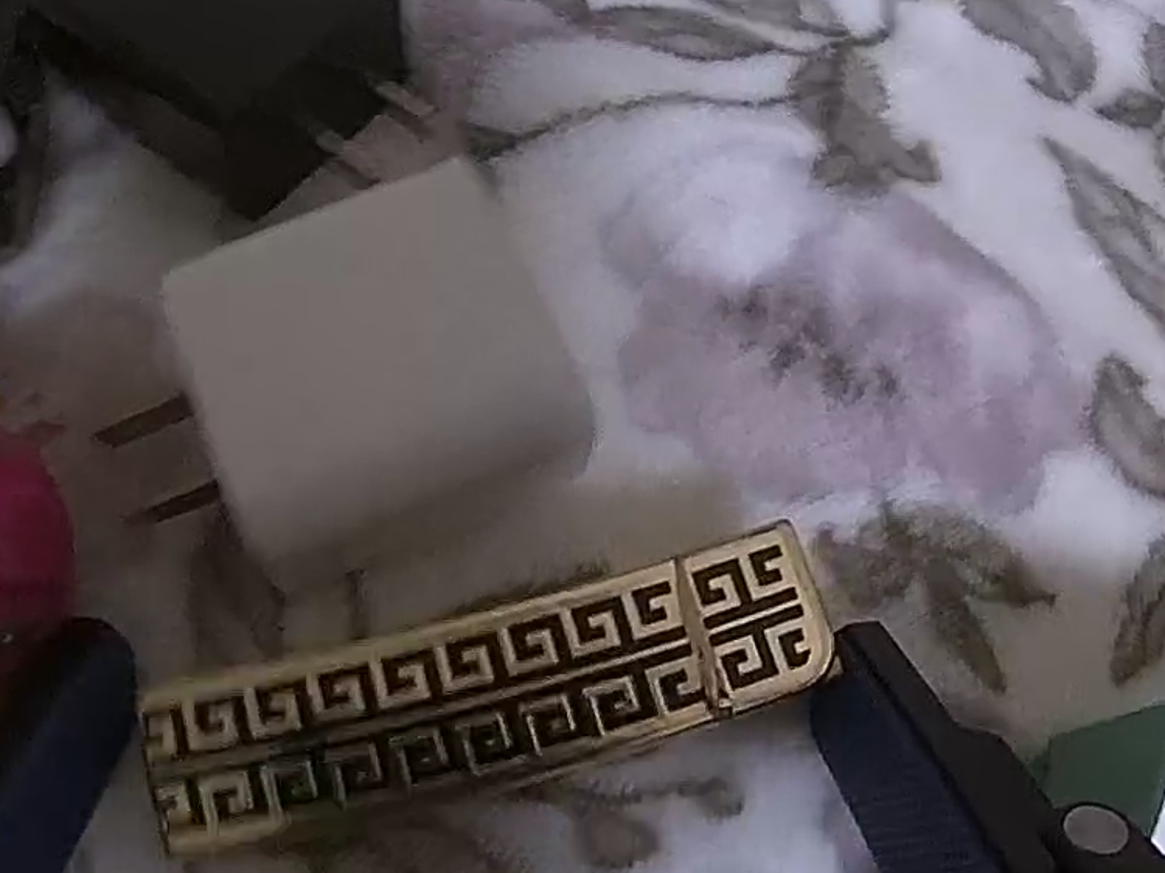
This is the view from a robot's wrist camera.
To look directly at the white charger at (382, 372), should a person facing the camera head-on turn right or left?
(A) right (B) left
A

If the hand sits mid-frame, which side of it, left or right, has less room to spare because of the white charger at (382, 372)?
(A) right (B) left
B

